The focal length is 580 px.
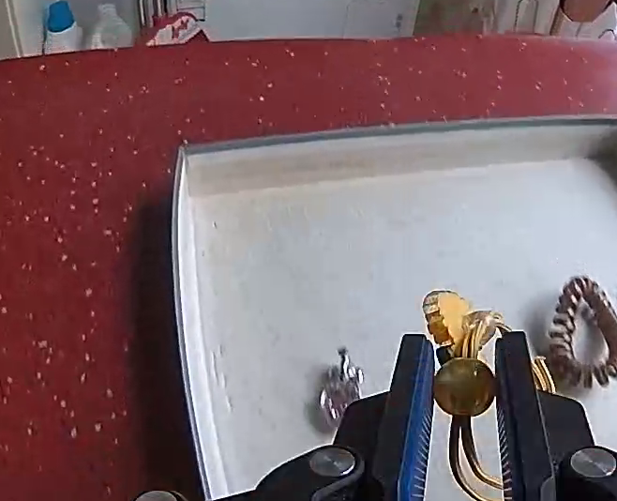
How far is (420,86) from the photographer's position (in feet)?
1.317

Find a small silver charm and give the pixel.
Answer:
[339, 389]

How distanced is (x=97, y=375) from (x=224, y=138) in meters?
0.172

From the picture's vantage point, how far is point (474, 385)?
0.121 meters

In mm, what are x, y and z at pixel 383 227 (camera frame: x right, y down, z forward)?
(40, -12, 312)

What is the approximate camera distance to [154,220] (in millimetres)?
317

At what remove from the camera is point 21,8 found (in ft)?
2.950

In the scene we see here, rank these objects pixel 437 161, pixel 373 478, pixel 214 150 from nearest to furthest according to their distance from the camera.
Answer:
pixel 373 478 < pixel 214 150 < pixel 437 161

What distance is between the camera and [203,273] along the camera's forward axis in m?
0.292

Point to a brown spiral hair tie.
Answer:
(586,333)

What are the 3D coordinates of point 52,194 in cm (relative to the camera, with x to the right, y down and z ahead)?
(-15.8, -2.9, 32.7)

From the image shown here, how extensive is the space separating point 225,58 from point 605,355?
0.328 metres

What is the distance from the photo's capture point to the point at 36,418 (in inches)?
9.51

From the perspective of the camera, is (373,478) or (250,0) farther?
(250,0)

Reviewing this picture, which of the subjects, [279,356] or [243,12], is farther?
[243,12]

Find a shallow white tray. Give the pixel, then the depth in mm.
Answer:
[292,236], 307 mm

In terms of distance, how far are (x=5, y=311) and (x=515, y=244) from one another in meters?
0.280

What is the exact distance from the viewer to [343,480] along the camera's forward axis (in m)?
0.078

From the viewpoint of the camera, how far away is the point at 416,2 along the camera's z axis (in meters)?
1.264

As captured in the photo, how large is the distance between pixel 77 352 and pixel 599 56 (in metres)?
0.465

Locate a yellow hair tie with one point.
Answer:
(464, 389)
